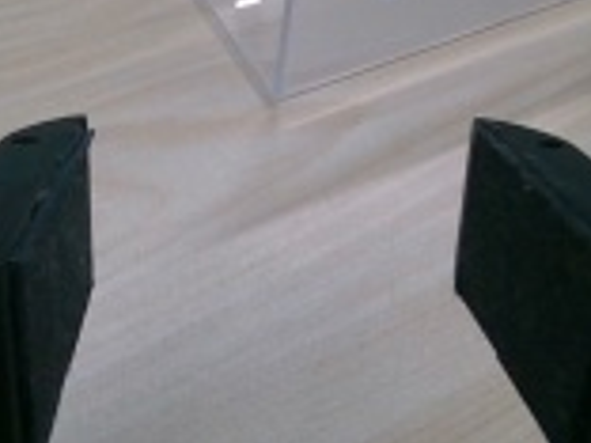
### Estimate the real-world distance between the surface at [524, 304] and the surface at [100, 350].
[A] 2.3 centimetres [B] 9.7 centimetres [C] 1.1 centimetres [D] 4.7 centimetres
[B] 9.7 centimetres

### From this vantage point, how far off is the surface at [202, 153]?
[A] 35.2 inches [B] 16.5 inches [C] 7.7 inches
[C] 7.7 inches

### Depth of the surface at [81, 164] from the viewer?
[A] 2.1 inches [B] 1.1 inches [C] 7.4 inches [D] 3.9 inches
[D] 3.9 inches

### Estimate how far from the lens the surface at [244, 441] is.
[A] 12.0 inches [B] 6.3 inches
[B] 6.3 inches

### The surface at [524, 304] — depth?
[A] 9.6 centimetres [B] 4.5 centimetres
[A] 9.6 centimetres

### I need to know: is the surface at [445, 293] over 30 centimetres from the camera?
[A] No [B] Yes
[A] No

